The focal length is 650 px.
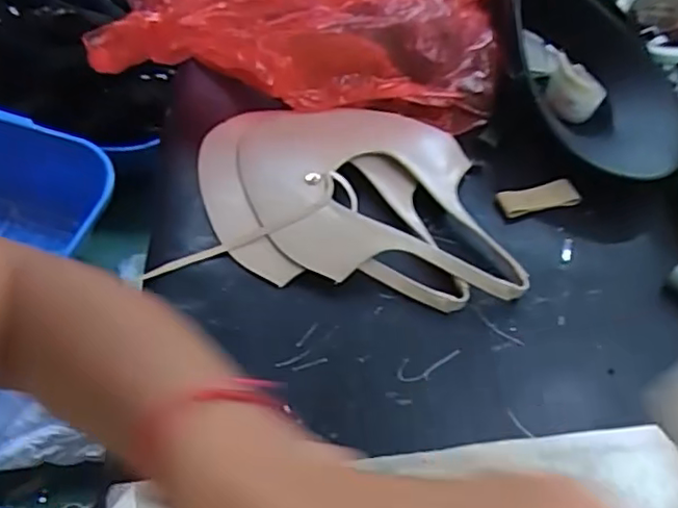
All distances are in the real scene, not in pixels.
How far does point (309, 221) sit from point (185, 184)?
0.357ft

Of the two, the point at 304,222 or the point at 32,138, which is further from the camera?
the point at 32,138

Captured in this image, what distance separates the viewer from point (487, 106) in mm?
534

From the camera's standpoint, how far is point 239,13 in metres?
0.508

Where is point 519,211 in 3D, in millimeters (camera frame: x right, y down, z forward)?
(134, -31, 484)

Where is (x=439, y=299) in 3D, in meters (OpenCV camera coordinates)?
(0.066, 0.030, 0.427)

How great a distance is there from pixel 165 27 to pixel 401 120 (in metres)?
0.202

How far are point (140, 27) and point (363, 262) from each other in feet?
0.887

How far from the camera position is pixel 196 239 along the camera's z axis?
1.488 feet

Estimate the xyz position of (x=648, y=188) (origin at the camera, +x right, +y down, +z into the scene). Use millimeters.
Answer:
(228, -48, 482)

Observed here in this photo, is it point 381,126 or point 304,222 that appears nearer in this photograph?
point 304,222

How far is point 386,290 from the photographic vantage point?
433 millimetres

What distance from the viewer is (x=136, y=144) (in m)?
1.367

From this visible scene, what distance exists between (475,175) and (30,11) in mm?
1187

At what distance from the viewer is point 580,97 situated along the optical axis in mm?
540

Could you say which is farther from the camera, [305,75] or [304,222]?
[305,75]

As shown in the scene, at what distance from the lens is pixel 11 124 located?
1280mm

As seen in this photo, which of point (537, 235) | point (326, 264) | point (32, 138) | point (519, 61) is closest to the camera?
point (326, 264)

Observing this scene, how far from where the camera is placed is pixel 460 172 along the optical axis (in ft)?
1.650

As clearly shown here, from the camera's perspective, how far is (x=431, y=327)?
42.3cm

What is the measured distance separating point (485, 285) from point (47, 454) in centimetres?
85.4

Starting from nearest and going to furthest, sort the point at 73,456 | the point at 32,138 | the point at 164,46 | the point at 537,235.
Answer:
the point at 537,235
the point at 164,46
the point at 73,456
the point at 32,138

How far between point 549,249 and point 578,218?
3.9 centimetres
